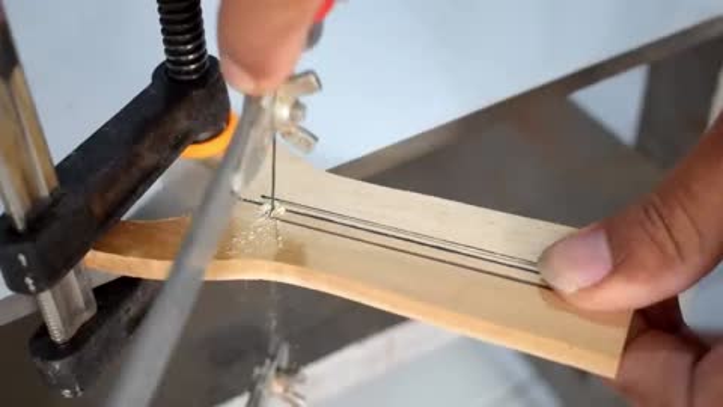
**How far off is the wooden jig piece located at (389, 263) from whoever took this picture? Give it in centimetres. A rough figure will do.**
42 cm

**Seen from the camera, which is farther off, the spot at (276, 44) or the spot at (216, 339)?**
the spot at (216, 339)

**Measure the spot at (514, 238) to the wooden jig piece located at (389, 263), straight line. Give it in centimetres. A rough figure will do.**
3 cm

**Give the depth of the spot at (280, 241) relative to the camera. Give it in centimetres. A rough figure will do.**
42 cm

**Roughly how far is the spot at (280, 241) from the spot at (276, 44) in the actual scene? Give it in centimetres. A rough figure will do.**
9 cm

